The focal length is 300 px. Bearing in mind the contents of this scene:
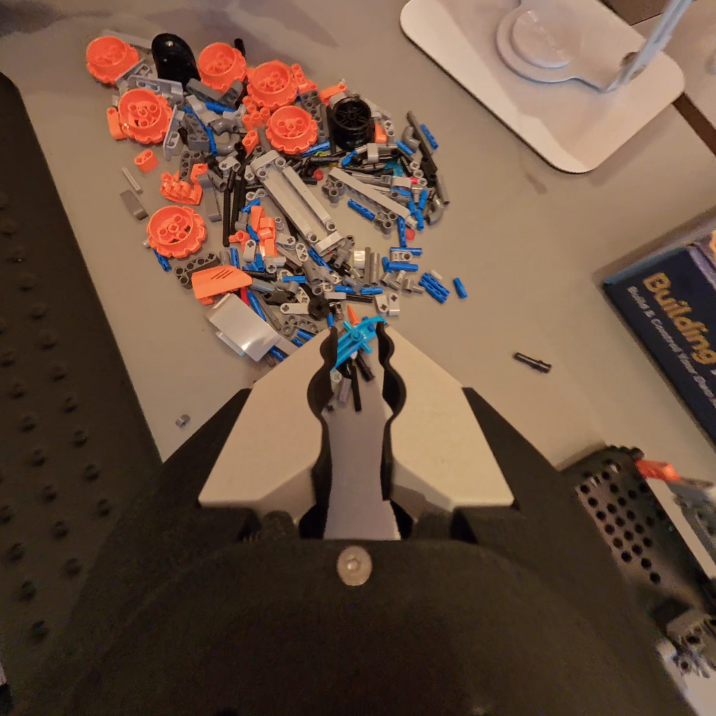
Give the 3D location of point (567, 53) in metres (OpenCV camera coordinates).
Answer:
(0.181, -0.264, 0.260)

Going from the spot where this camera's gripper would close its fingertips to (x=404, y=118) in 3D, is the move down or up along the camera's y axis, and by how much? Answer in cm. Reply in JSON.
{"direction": "up", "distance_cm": 18.8}

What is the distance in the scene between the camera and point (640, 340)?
223mm

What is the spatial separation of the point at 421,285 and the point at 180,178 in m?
0.198

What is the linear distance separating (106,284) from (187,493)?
0.224 meters

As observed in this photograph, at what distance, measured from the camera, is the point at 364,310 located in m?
0.220

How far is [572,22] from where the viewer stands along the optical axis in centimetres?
27.4

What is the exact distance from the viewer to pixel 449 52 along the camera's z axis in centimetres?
26.6

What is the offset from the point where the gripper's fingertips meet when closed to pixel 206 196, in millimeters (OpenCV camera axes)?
(-114, -106, 73)

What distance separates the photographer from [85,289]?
0.679 feet

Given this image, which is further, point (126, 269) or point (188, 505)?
point (126, 269)

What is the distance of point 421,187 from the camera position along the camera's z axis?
0.235 meters

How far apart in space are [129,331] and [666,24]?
43.1 cm

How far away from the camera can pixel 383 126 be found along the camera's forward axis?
0.250 metres

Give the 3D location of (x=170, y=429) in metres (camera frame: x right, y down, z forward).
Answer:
(-0.124, 0.047, 0.198)

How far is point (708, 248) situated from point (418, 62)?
265mm

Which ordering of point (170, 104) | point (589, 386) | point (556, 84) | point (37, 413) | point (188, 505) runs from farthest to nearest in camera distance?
point (556, 84) > point (170, 104) > point (589, 386) > point (37, 413) > point (188, 505)

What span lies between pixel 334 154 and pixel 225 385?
19.8 centimetres

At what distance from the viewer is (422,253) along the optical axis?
23.1cm

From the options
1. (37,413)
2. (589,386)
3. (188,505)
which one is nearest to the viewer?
(188,505)

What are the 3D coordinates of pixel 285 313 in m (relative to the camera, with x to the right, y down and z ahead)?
(-0.050, -0.031, 0.210)

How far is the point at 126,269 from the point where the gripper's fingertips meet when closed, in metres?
0.188

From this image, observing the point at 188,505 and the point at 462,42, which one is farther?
the point at 462,42

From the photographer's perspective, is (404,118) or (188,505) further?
(404,118)

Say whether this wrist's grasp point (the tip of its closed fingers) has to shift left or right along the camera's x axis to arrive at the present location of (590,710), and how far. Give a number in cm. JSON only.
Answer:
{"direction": "right", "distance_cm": 2.8}

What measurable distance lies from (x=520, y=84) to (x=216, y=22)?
0.274 m

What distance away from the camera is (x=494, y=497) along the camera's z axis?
0.210ft
